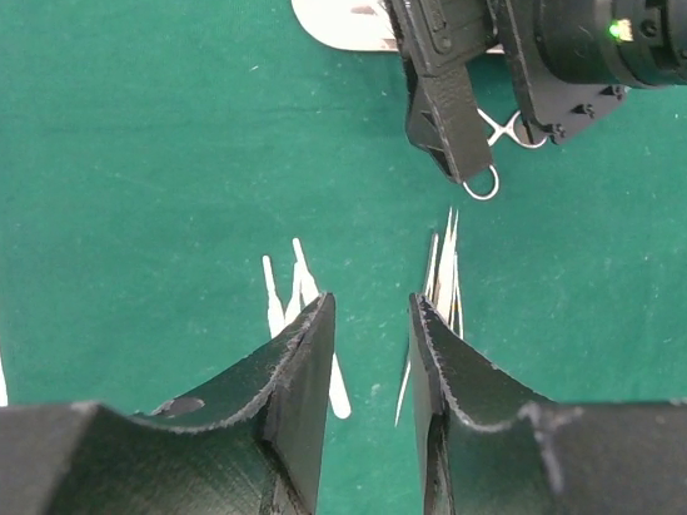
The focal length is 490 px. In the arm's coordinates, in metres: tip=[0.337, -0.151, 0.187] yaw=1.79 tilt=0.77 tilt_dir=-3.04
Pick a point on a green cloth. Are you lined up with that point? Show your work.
Green cloth: pixel (179, 133)
Where the gripper would land if lowered straight down: (353, 235)
Error right in the image ~ -0.106 m
Error up in the image ~ 0.064 m
Image right, in the arm's axes = (cos(yaw), sin(yaw)) = (cos(1.79), sin(1.79)) = (-0.217, 0.976)
Image up, in the arm's axes = (-sin(yaw), cos(yaw)) = (-0.976, -0.217)
Move = error right * image right + error up * image up = -0.106 * (-0.217, 0.976) + 0.064 * (-0.976, -0.217) = (-0.039, -0.117) m
Target = tip + move = (0.337, -0.151) + (-0.039, -0.117) = (0.298, -0.268) m
Distance to move = sqrt((-0.039)**2 + (-0.117)**2) = 0.123 m
Lined up (within 0.02 m)? 0.123 >= 0.02, so no
